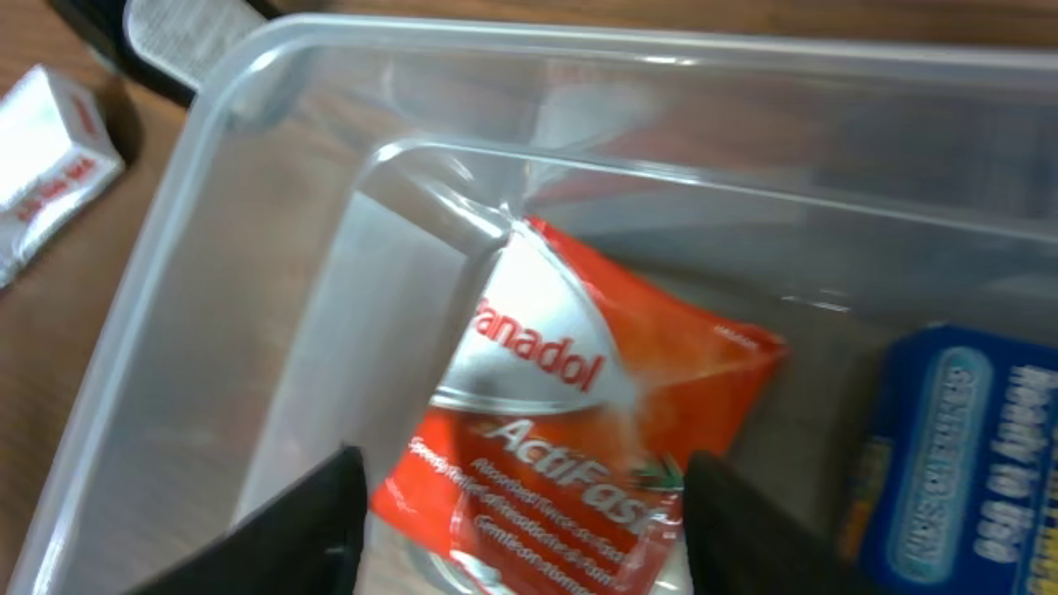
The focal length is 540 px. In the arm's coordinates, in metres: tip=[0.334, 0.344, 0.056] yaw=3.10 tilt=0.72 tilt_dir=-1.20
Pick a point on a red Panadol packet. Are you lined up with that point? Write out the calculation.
Red Panadol packet: at (604, 380)
Going straight down, the gripper lands at: (549, 482)
Offset right in the picture: about 0.011 m
Offset up in the picture: about 0.020 m
Picture right, in the arm's axes = (cos(yaw), sin(yaw)) = (cos(3.10), sin(3.10)) = (-0.999, 0.042)
Picture up, in the arm's axes = (-sin(yaw), cos(yaw)) = (-0.042, -0.999)
Move = offset right * picture right + offset up * picture up = 0.011 * (-0.999, 0.042) + 0.020 * (-0.042, -0.999) = (-0.012, -0.020) m
New position = tip + move = (0.334, 0.344) + (-0.012, -0.020) = (0.322, 0.324) m
Distance to move = sqrt((-0.012)^2 + (-0.020)^2) = 0.023 m
Lined up (within 0.02 m)? 0.023 >= 0.02, so no
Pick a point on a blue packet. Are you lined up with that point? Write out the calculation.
Blue packet: at (953, 513)
Going straight down, the gripper lands at: (549, 482)
Offset right in the picture: about 0.073 m
Offset up in the picture: about -0.004 m
Picture right, in the arm's axes = (cos(yaw), sin(yaw)) = (cos(3.10), sin(3.10)) = (-0.999, 0.042)
Picture up, in the arm's axes = (-sin(yaw), cos(yaw)) = (-0.042, -0.999)
Move = offset right * picture right + offset up * picture up = 0.073 * (-0.999, 0.042) + (-0.004) * (-0.042, -0.999) = (-0.073, 0.007) m
New position = tip + move = (0.334, 0.344) + (-0.073, 0.007) = (0.261, 0.351) m
Distance to move = sqrt((-0.073)^2 + 0.007^2) = 0.073 m
Lined up (within 0.02 m)? 0.073 >= 0.02, so no
